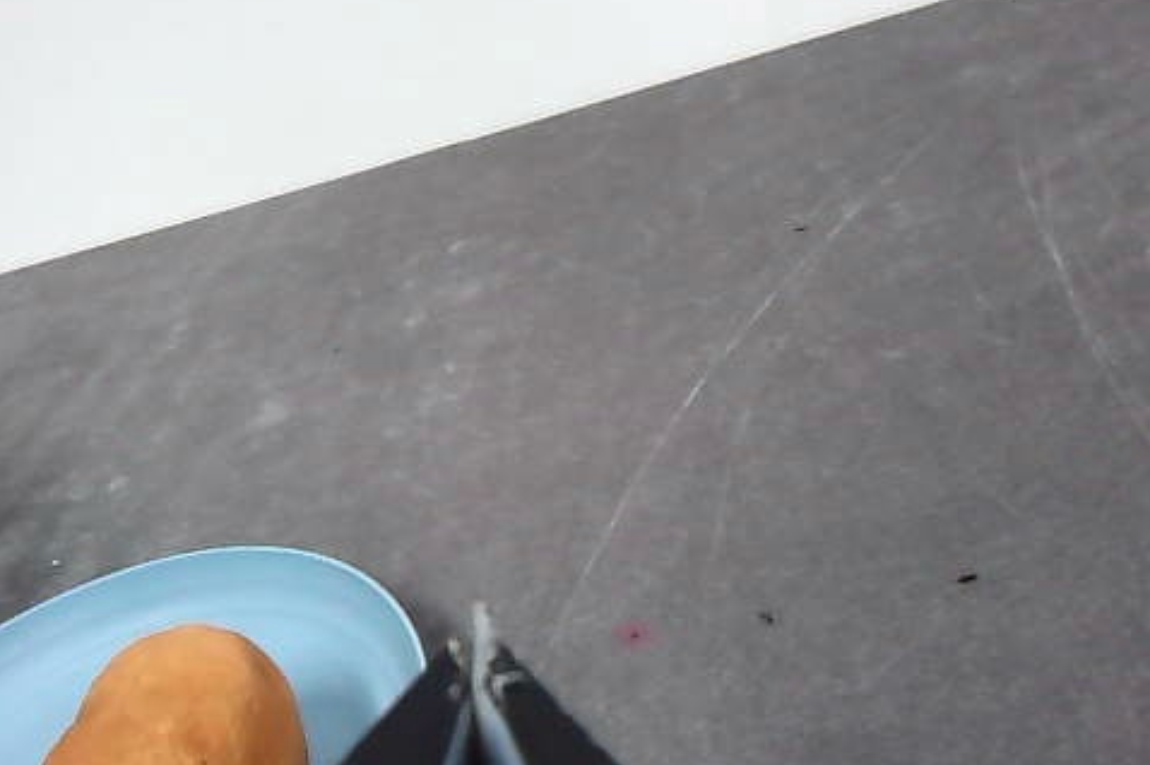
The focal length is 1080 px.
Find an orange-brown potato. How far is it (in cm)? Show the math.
Position in the image: (181, 754)
Endpoints: (51, 750), (306, 750)
Apparent size = 306 - 51 = 255 px
True size ~ 6.0 cm
Distance = focal length * true size / apparent size = 1080 * 6.0 / 255 = 25.4 cm
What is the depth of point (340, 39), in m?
0.74
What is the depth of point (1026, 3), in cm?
65.0
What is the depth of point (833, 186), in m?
0.52
